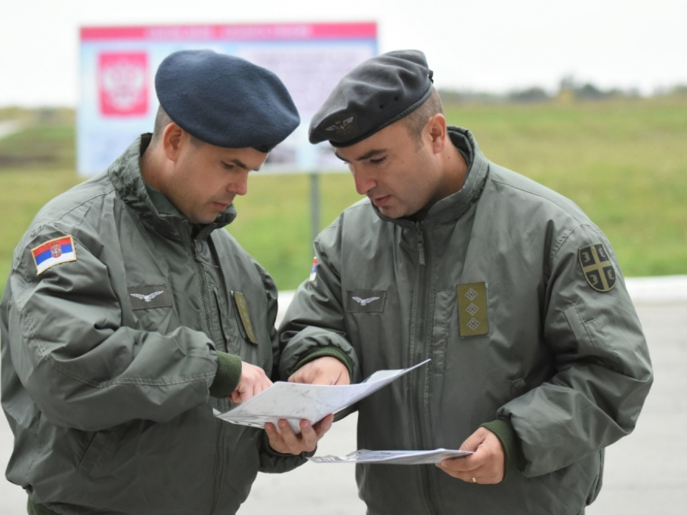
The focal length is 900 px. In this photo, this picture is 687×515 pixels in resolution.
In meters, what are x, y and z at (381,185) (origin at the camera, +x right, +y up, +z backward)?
(0.10, 0.19, -2.38)

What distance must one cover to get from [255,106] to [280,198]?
35.9ft

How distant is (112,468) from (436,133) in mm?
1184

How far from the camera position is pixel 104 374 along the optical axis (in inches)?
76.5

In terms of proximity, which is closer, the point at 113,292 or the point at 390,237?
the point at 113,292

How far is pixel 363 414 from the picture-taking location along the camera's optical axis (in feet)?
8.16

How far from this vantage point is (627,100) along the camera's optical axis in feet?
55.7

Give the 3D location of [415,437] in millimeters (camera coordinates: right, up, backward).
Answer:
(186, -466, -2332)

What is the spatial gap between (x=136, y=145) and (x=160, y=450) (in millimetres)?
769

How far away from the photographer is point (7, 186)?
1324cm

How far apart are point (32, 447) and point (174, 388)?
0.43 metres

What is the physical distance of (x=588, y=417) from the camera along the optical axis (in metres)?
2.16

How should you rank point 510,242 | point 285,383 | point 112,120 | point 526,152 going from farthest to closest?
point 526,152 → point 112,120 → point 510,242 → point 285,383

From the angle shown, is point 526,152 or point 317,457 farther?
point 526,152

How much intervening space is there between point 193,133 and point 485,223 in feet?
2.55

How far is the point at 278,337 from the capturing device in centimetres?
258

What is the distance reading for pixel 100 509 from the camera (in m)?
2.16

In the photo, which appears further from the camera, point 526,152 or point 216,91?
point 526,152

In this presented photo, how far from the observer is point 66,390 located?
1915 millimetres

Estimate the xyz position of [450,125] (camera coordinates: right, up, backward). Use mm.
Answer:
(303, 375, -2563)

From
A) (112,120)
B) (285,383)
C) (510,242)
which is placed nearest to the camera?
(285,383)

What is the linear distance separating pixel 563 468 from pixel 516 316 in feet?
1.34

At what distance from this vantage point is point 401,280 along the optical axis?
238 cm
